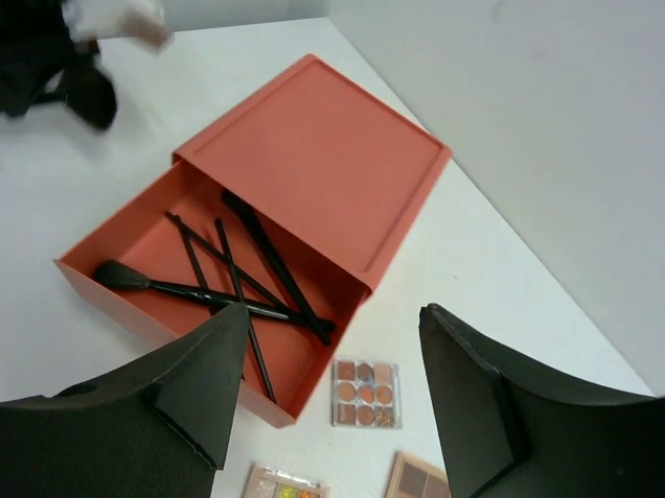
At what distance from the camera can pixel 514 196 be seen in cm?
59.8

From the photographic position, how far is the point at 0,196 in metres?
0.399

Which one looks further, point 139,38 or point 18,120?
point 18,120

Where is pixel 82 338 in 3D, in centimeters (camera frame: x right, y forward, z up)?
(-21.9, 36.1, -7.9)

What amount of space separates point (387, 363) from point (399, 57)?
489mm

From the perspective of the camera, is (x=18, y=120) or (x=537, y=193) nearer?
(x=18, y=120)

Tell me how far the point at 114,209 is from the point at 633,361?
0.683m

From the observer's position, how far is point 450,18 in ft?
1.866

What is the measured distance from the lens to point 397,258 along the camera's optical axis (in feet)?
1.705

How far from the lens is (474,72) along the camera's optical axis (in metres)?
0.574

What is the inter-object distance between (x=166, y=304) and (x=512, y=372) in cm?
29.4

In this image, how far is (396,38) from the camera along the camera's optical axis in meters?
0.650

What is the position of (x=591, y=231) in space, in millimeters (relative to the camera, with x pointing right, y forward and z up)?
(342, 531, 23)

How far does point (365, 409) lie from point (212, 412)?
1.070 feet

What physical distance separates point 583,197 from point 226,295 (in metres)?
0.465

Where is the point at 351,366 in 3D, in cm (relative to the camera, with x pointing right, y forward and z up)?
(2.0, 42.4, -12.2)

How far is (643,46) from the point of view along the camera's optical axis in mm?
419

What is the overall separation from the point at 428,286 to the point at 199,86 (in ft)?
1.321

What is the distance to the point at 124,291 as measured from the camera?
31.9 cm

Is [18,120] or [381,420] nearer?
[381,420]

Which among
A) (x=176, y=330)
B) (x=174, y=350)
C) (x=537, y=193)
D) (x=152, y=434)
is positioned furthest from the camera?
(x=537, y=193)

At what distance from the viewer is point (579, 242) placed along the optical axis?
550 millimetres

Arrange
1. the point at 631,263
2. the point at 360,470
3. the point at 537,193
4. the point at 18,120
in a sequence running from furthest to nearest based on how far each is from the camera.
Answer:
the point at 537,193 > the point at 631,263 > the point at 18,120 > the point at 360,470
